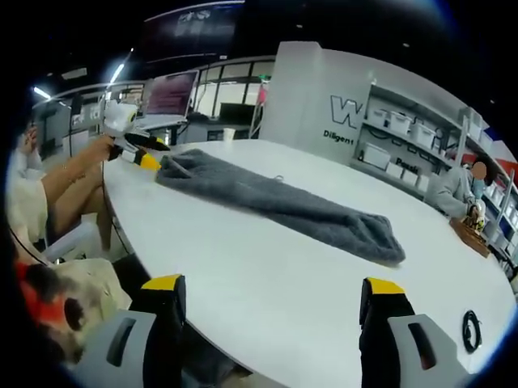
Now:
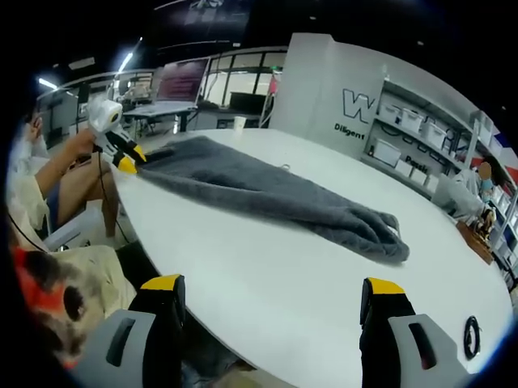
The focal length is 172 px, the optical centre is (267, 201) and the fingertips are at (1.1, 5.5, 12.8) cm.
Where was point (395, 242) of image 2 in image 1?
[391, 243]
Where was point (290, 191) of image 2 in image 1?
[288, 197]
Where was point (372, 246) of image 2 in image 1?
[370, 248]
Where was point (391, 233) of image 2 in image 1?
[387, 235]
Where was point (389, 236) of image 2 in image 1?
[385, 238]
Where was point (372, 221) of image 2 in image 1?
[368, 224]
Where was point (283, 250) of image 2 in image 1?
[282, 256]
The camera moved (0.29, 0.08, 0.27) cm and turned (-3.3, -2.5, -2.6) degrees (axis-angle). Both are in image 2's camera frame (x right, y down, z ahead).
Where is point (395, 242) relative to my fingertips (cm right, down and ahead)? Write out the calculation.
Same point in image 1: (391, 243)
Lens distortion: too large to triangulate
Depth: about 24.5 cm
Right of the camera: about 23.5 cm
Down from the camera: about 7.5 cm
Offset = (right, down, depth) - fingertips = (23.5, 7.5, 24.5) - (1.1, 5.5, 12.8) = (22.4, 2.0, 11.7) cm
Between the fingers? no
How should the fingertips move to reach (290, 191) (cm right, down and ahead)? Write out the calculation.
Same point in image 1: (288, 197)
Lens distortion: small
With the camera's turn undone = (288, 197) rotated by (3.3, 2.5, 2.6) degrees = (296, 188)
Shift in x = 296 - 290 = 6 px, too small to triangulate
Depth: about 36.5 cm
Right of the camera = (x - centre x) * depth / focal length = (290 - 267) * 36.5 / 172 = 4.9 cm
Down from the camera = (y - centre y) * depth / focal length = (191 - 201) * 36.5 / 172 = -2.1 cm
Offset = (right, down, depth) - fingertips = (4.9, -2.1, 36.5) - (1.1, 5.5, 12.8) = (3.8, -7.6, 23.7) cm
Between the fingers? no
